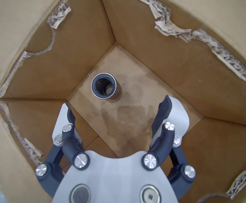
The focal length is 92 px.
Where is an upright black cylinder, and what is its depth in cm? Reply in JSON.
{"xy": [104, 88], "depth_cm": 22.6}
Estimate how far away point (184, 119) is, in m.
0.079
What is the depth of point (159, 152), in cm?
6.3
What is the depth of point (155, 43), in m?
0.132
